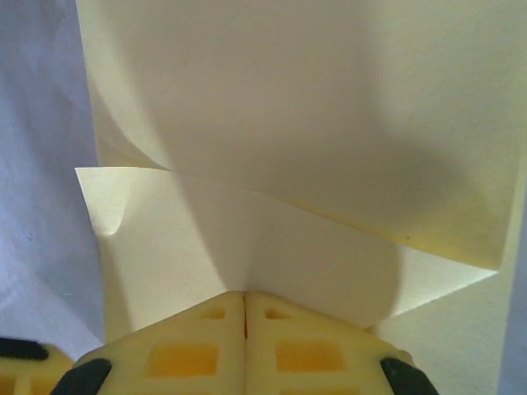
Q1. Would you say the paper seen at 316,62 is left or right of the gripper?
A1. right

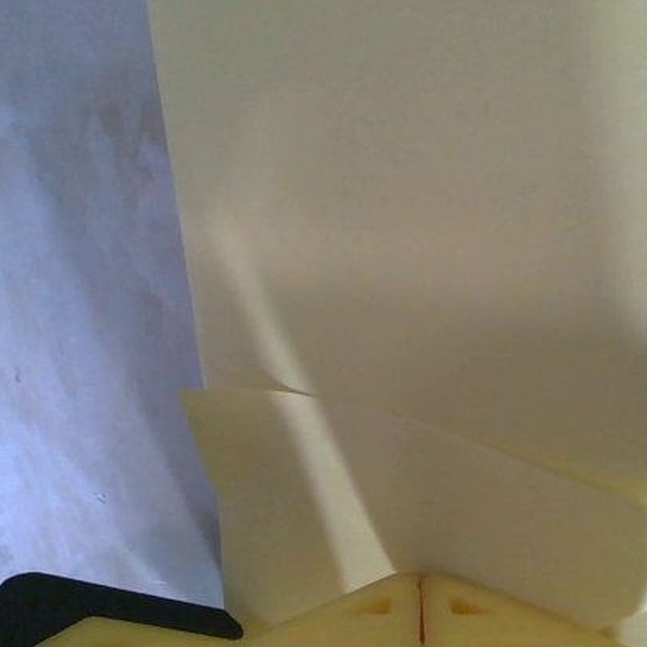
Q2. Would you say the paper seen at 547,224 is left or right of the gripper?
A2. right

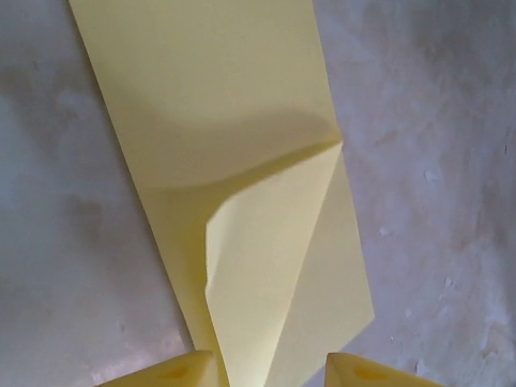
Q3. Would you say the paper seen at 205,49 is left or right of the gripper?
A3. left

